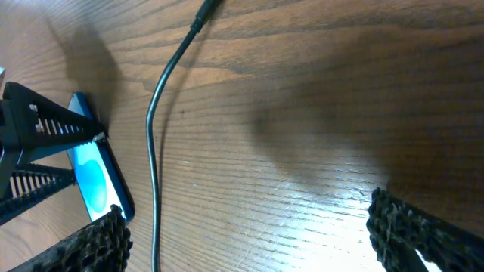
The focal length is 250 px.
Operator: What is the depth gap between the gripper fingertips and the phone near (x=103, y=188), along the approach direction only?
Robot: About 12.1 cm
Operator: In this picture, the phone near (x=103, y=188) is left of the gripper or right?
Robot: Left
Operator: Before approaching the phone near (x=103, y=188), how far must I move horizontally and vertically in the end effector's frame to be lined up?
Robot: 13.3 cm to the left; 7.5 cm down
